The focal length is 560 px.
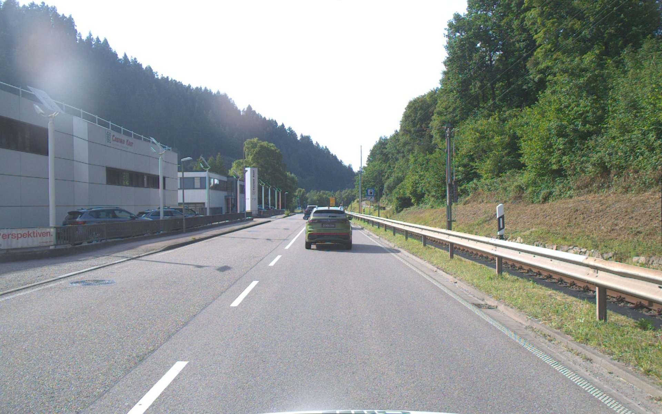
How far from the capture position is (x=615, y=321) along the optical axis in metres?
6.45

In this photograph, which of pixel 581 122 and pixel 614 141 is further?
pixel 581 122

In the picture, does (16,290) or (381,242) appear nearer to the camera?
(16,290)

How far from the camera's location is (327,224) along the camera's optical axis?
763 inches

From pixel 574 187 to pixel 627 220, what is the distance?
1064 cm

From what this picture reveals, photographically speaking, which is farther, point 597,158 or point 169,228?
point 597,158

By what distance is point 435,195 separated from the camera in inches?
2806

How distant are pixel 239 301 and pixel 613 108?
2794cm

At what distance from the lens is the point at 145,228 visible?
23330 mm

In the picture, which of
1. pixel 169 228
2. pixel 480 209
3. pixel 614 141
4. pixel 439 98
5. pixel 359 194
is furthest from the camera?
pixel 439 98

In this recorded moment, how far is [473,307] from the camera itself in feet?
28.0

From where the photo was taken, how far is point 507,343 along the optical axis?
637 centimetres

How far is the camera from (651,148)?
27572mm

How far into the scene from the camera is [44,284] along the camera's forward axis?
10495 mm

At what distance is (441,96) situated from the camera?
79.8 meters

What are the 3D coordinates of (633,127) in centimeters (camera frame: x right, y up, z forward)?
(1450, 354, 2713)

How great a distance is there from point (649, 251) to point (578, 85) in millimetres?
17744

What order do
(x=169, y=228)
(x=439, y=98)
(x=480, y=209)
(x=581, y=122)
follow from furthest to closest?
(x=439, y=98) > (x=480, y=209) > (x=581, y=122) > (x=169, y=228)

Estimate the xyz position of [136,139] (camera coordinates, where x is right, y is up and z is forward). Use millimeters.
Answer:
(-16776, 5132, 46625)

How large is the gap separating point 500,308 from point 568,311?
4.68 feet

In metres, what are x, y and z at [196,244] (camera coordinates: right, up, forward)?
(-5.47, -1.51, 21.72)

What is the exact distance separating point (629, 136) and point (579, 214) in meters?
5.04

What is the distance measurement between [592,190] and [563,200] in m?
1.56
